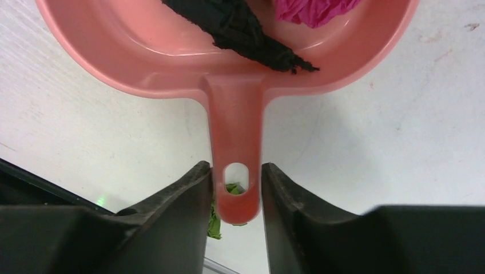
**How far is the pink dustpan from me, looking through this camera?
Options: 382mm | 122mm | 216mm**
122mm

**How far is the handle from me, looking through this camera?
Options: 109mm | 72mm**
109mm

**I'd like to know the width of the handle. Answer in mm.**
24mm.

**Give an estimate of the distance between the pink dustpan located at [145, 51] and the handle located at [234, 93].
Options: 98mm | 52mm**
52mm

